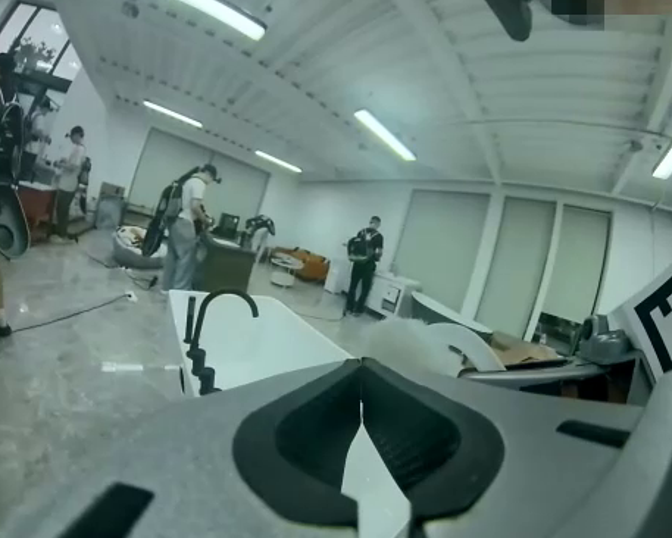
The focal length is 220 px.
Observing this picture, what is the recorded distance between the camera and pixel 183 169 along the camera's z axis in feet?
15.198

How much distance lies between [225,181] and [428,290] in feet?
17.276

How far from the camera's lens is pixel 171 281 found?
2.310m

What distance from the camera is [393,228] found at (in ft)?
13.939

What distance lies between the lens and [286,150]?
4.572 meters

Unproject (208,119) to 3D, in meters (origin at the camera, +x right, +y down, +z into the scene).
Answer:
(-2.774, -3.097, 3.808)

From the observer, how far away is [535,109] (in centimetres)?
135.7

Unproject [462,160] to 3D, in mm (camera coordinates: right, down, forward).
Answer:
(1975, -1683, 2932)

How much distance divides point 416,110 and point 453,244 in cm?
222.1

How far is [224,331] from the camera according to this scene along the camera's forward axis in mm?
1360

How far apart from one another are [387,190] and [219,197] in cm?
407.3

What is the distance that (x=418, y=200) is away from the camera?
13.048ft

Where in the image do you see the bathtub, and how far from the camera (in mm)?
(261, 337), 1518 mm

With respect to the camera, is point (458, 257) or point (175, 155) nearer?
point (458, 257)

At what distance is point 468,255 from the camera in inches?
128.52

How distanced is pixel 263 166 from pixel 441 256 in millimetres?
4733

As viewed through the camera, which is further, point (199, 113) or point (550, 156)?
point (199, 113)

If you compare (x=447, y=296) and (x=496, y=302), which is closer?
(x=496, y=302)
